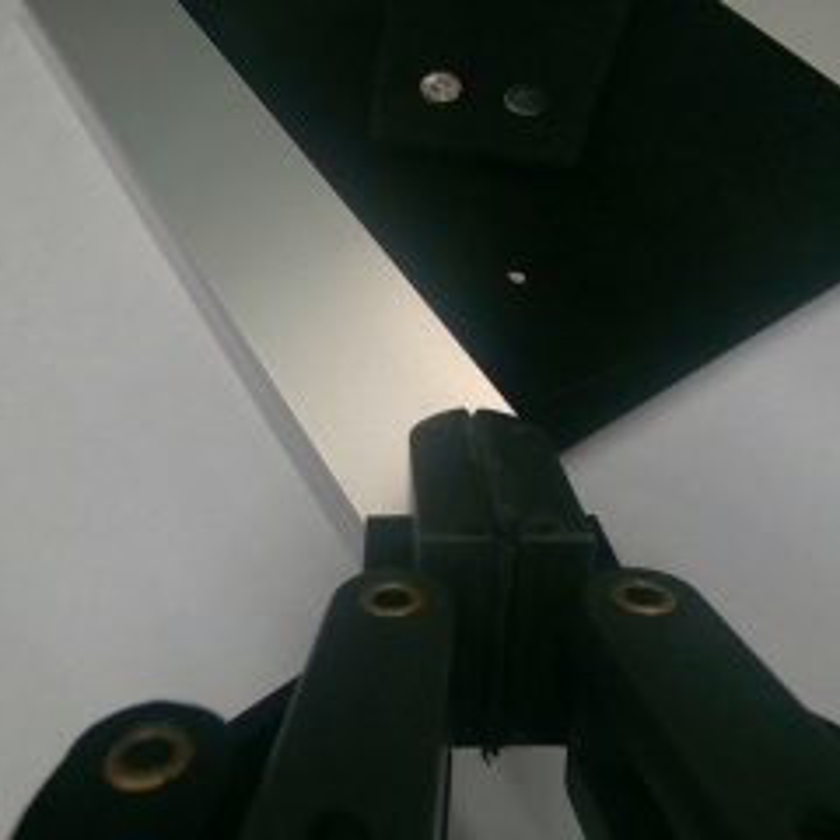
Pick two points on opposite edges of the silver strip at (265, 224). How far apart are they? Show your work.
True span: about 3.0 cm
Edges: (185, 282), (324, 182)
Span in the image = sqrt((324 - 185)^2 + (282 - 182)^2) = 171 px
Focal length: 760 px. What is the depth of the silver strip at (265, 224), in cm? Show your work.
Distance from the camera = focal length * true span / span in the image = 760 * 3.0 / 171 = 13.3 cm
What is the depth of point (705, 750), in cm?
4.9
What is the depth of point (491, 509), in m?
0.074
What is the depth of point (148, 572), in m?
0.110
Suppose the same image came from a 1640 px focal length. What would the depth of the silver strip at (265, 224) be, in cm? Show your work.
Distance from the camera = focal length * true span / span in the image = 1640 * 3.0 / 171 = 28.8 cm
